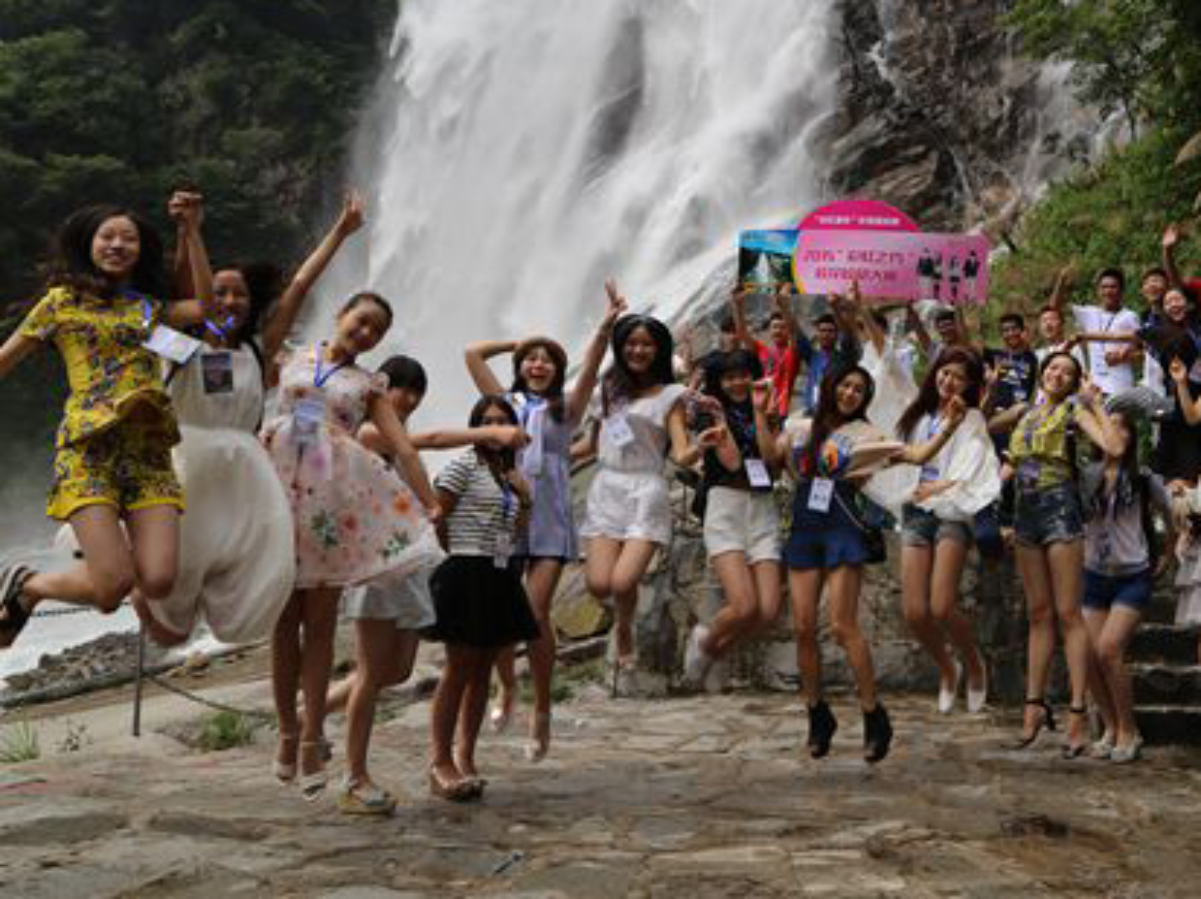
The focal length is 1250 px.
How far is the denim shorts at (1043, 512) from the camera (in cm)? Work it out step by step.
Opposite edges: (1012, 515), (1082, 515)
Real size ≈ 30.7 cm
Size in pixels = 1082 - 1012 = 70 px
Depth = focal length * real size / size in pixels = 1250 * 30.7 / 70 = 548.2 cm
